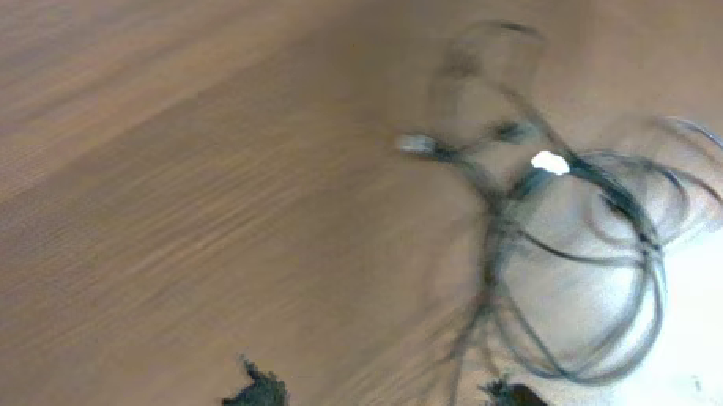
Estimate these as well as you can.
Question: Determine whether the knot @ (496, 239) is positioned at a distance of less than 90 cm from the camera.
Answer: yes

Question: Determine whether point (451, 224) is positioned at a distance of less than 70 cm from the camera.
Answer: yes

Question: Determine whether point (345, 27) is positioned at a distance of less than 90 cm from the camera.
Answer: yes

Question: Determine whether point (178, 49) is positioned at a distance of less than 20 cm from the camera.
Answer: no

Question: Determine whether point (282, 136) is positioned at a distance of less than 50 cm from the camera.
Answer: yes

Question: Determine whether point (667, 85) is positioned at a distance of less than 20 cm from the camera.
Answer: no

